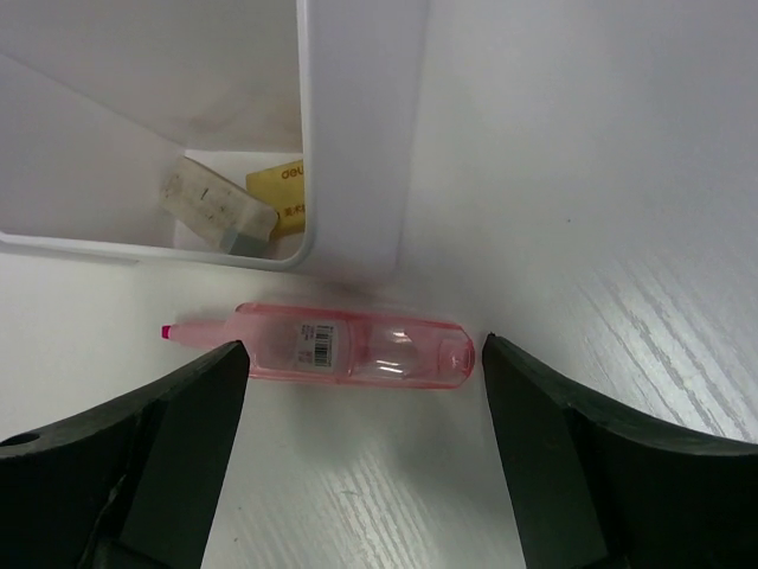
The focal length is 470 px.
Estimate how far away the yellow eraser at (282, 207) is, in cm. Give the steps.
True size ≈ 2.3 cm
Edge pixels: (272, 167), (289, 233)
Size in pixels = √((289 - 272)² + (233 - 167)²) = 68 px
Distance = focal length × true size / size in pixels = 470 × 2.3 / 68 = 15.9 cm
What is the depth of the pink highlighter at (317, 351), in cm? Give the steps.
True size ≈ 2.4 cm
Edge pixels: (315, 382), (321, 310)
Size in pixels = √((321 - 315)² + (382 - 310)²) = 72 px
Distance = focal length × true size / size in pixels = 470 × 2.4 / 72 = 15.7 cm
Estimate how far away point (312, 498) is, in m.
0.16
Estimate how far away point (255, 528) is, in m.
0.17
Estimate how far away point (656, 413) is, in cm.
13.5
